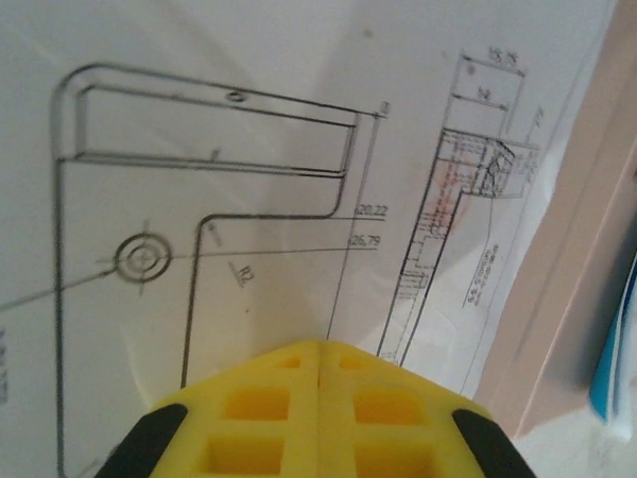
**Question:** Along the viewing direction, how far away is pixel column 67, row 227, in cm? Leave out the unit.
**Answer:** 5.5

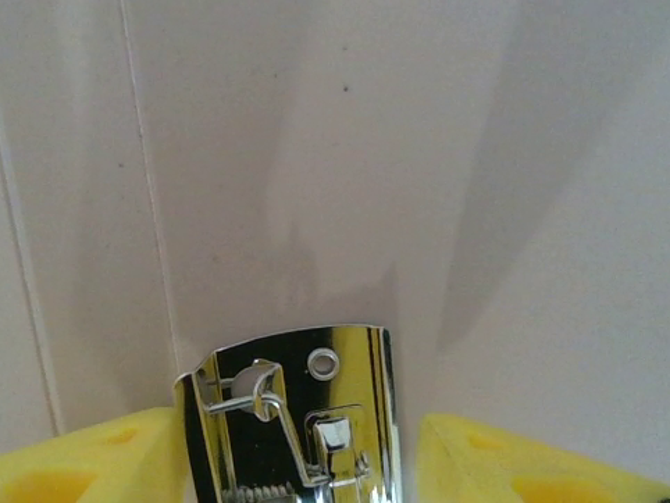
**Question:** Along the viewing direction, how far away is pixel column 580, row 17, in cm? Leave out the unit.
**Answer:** 9.8

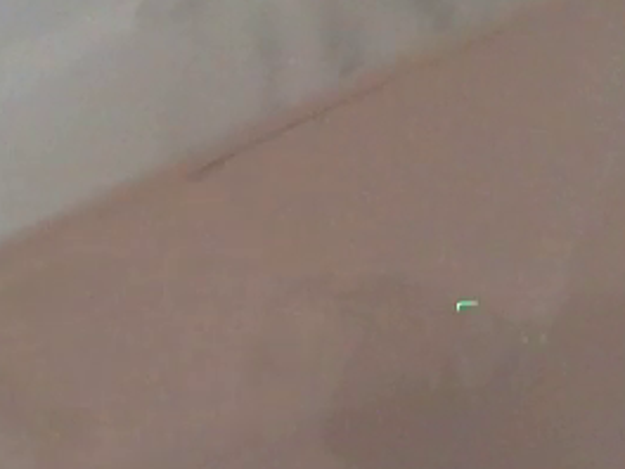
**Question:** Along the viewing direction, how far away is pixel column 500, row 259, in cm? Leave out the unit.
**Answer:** 27.1

